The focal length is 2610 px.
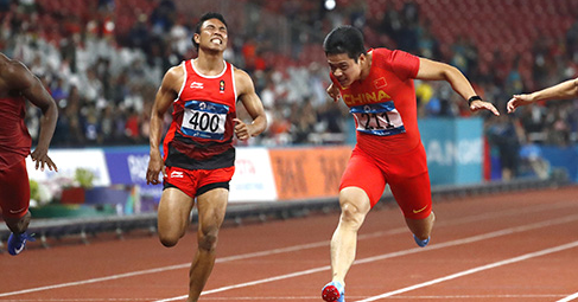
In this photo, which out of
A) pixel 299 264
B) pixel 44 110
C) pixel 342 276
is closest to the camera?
pixel 342 276

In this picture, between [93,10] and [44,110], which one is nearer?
[44,110]

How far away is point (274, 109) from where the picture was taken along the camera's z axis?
60236 millimetres

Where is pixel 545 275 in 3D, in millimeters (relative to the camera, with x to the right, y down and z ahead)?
(2774, 1348, 28167)

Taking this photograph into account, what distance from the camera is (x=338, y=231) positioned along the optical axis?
1846 centimetres

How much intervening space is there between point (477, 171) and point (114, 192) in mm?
28593

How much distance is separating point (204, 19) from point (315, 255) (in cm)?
1471

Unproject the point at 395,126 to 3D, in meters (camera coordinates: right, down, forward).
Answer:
(0.79, -0.18, 19.18)

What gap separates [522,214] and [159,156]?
32877 mm

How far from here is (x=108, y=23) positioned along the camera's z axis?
185ft

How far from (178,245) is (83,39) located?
17263 mm

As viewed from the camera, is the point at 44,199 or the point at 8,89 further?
the point at 44,199

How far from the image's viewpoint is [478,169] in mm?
69017

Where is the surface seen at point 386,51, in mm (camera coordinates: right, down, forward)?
(712, -729, 19065)

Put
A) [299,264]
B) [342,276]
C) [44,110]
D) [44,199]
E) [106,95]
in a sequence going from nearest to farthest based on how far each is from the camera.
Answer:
[342,276] → [44,110] → [299,264] → [44,199] → [106,95]

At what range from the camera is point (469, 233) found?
41745 mm

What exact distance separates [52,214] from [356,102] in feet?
69.5

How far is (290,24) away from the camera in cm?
6923

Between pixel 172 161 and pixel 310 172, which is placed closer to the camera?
pixel 172 161

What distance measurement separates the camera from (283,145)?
5413 centimetres

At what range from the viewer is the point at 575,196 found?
66552mm

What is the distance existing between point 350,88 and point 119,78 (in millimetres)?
34160

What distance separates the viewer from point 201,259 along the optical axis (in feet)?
64.6
